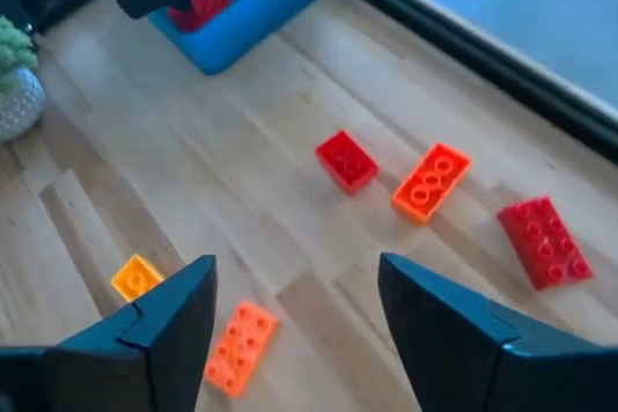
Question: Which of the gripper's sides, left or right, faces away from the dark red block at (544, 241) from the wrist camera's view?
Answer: left

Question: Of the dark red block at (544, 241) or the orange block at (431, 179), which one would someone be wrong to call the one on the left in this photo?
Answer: the dark red block

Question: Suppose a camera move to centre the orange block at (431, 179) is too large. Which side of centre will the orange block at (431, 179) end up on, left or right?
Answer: left

